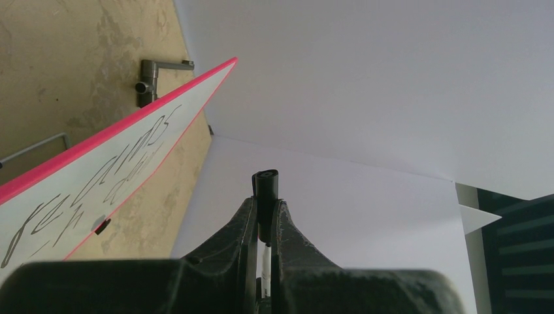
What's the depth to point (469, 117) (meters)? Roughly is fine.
0.72 m
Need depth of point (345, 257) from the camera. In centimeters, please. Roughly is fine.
88 cm
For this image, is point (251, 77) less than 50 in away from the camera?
yes
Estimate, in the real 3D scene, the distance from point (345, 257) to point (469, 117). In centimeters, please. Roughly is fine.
53 cm
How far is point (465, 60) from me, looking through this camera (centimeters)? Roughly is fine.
58 cm
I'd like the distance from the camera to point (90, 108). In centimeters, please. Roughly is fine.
40 cm
